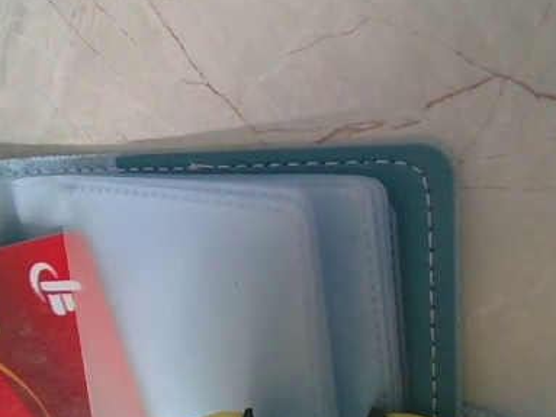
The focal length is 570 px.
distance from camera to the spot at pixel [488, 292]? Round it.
That's 8cm.
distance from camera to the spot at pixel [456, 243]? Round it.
That's 8cm.
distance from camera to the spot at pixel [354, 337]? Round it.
That's 9cm.
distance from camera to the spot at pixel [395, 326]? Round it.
That's 9cm.
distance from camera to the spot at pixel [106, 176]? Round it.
That's 11cm.
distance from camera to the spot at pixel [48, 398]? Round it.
That's 11cm.
